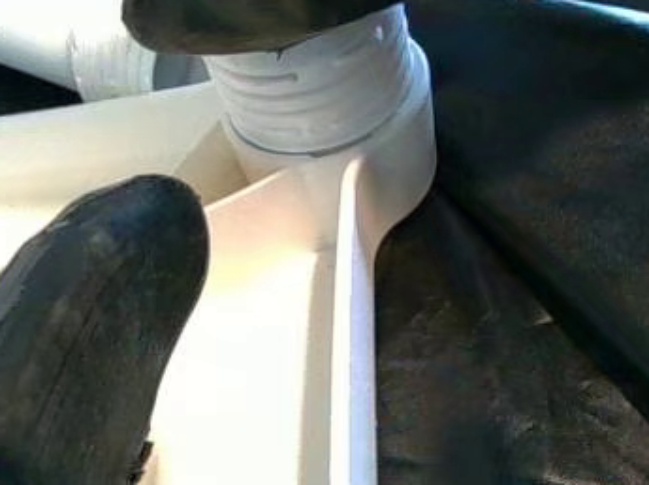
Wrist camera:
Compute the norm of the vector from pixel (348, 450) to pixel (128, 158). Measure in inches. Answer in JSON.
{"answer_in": 4.8}
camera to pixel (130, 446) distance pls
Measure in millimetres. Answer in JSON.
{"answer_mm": 80}
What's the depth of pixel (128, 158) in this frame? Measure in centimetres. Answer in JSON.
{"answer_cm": 22.6}
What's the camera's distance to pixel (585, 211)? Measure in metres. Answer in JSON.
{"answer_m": 0.192}
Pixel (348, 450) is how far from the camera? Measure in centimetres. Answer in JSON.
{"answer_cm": 14.0}
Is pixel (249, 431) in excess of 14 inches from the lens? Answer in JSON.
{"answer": false}
